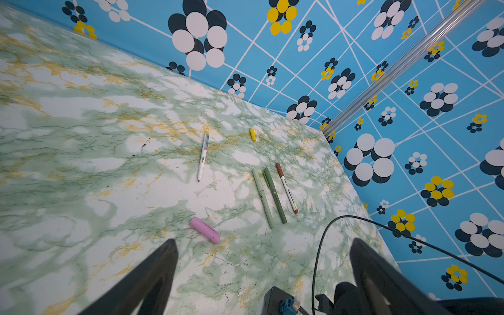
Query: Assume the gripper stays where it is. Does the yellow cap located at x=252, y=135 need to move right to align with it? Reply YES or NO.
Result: YES
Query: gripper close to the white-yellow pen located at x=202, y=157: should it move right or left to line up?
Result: left
